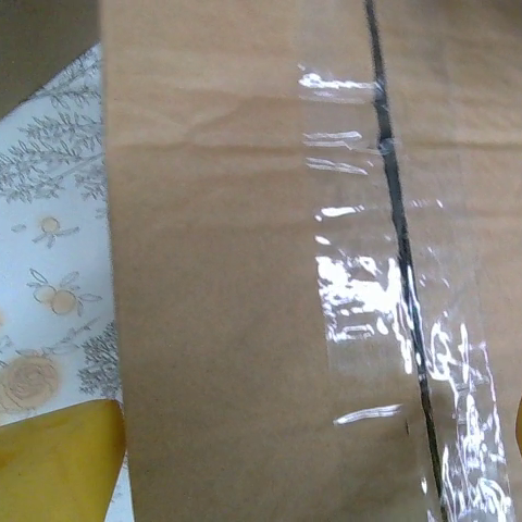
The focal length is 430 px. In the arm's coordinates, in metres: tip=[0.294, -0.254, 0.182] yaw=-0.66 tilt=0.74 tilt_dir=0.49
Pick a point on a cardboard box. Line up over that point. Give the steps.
Cardboard box: at (273, 405)
Going straight down, the gripper lands at: (314, 415)
Offset right in the picture ≈ -0.010 m
Offset up in the picture ≈ 0.003 m
Picture right, in the arm's axes = (cos(yaw), sin(yaw)) = (cos(-0.66), sin(-0.66)) = (0.790, -0.613)
Picture up, in the arm's axes = (-sin(yaw), cos(yaw)) = (0.613, 0.790)
Move = offset right × picture right + offset up × picture up = -0.010 × (0.790, -0.613) + 0.003 × (0.613, 0.790) = (-0.006, 0.009) m
New position = tip + move = (0.294, -0.254) + (-0.006, 0.009) = (0.288, -0.245) m
Distance to move = √((-0.006)² + 0.009²) = 0.011 m
Lined up already (within 0.02 m)? 0.011 < 0.02, so yes
